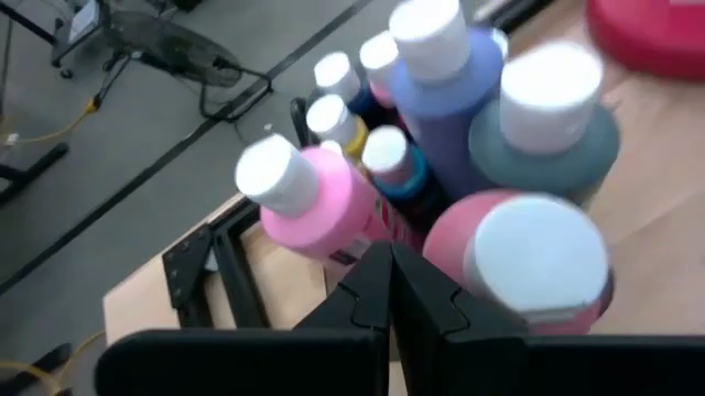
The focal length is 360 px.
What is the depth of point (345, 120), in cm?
21.6
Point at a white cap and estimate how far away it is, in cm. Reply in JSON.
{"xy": [275, 174], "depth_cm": 13.8}
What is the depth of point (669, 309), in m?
0.203
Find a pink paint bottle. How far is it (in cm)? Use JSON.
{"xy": [326, 215], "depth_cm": 15.2}
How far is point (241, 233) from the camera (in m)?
0.342
